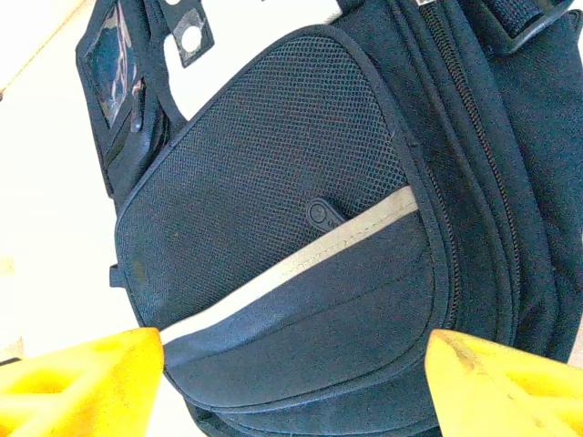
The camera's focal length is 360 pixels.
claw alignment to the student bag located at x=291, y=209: 1 mm to the left, 2 mm up.
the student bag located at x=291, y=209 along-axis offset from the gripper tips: 79 mm.
